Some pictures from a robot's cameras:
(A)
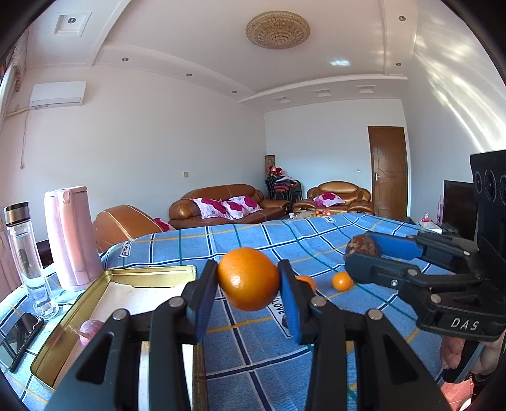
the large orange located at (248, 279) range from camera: 9.7 centimeters
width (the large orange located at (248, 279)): 3.3 centimeters
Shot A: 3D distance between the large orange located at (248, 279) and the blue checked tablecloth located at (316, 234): 48.2 centimeters
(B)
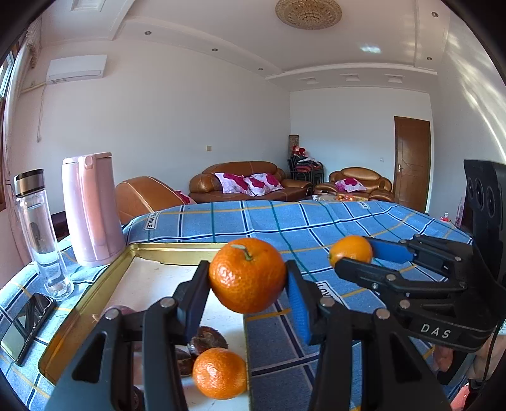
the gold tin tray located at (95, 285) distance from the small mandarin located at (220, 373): 19.5 centimeters
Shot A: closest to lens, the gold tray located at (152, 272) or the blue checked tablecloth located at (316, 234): the gold tray
